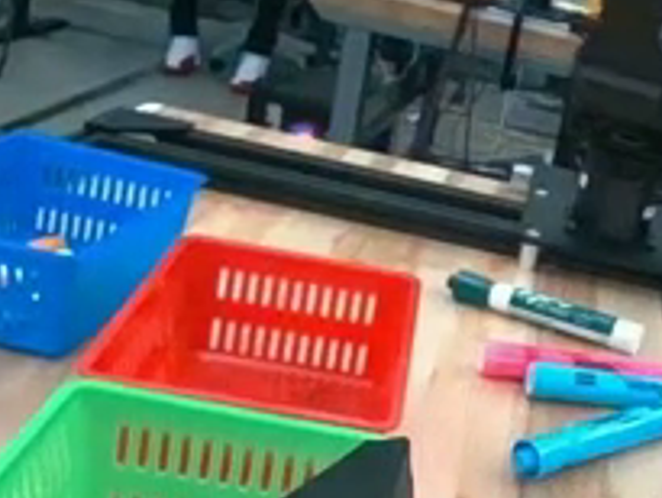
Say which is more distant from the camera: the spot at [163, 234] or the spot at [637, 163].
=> spot at [637, 163]
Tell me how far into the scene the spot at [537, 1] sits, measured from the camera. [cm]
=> 193.6
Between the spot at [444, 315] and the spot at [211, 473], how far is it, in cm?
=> 27.8
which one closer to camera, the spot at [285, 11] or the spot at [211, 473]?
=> spot at [211, 473]
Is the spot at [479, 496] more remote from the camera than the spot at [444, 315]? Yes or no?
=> No
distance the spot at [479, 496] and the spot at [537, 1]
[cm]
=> 163.2
